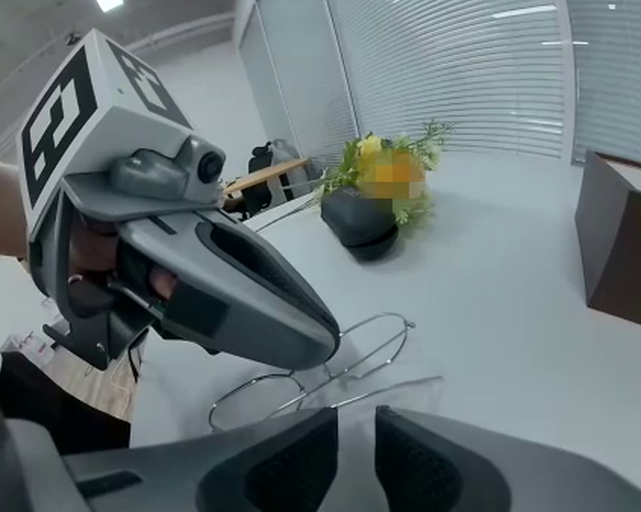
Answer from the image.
The vector from the surface at <553, 188> to the surface at <359, 190> has a length of 381 mm.
Out of the surface at <475, 170> and the surface at <306, 321>, the one further from the camera is the surface at <475, 170>.
From the viewpoint of this photo, the surface at <553, 188> is 301 mm away.
The scene depth at the surface at <505, 452> is 40 mm.
Between the surface at <200, 367> and the surface at <500, 287>, the object deeper in the scene is the surface at <200, 367>.
Going straight from the surface at <200, 367> to the surface at <475, 170> covers 644 mm.
From where the picture was taken, the surface at <359, 190> is about 287 mm away.
